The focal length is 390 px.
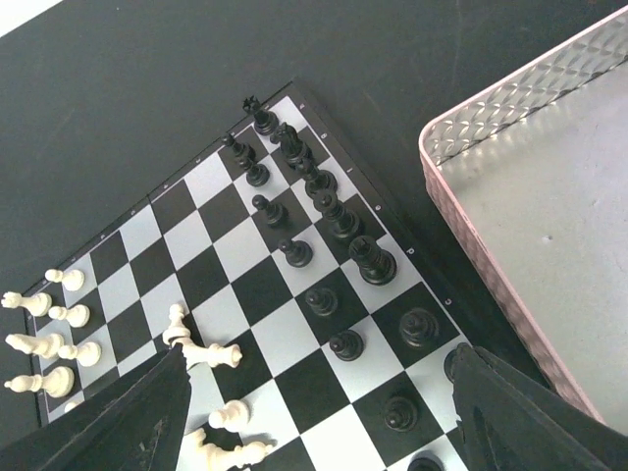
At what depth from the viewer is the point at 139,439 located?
0.240 feet

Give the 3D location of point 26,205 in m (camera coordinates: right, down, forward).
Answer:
(-0.277, -0.030, 0.371)

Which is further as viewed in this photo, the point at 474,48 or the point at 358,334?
the point at 474,48

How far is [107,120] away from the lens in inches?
14.39

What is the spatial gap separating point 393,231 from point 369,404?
8.9 centimetres

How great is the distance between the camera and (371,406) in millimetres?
184

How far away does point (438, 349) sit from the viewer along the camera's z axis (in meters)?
0.181

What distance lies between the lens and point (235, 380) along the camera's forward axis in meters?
0.215

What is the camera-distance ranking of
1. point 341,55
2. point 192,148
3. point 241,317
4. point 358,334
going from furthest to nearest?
point 192,148
point 341,55
point 241,317
point 358,334

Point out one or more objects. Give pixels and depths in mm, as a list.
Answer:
- pinkish tray [510,83]: 181 mm

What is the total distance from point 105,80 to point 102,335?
0.269 meters

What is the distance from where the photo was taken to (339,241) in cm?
21.7

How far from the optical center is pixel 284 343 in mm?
210

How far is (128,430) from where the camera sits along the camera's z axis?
0.219 feet

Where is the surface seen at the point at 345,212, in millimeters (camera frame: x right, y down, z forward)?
(19, -13, 205)

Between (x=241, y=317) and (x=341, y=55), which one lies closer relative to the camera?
(x=241, y=317)

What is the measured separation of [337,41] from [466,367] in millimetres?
268

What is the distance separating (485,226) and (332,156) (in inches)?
3.82
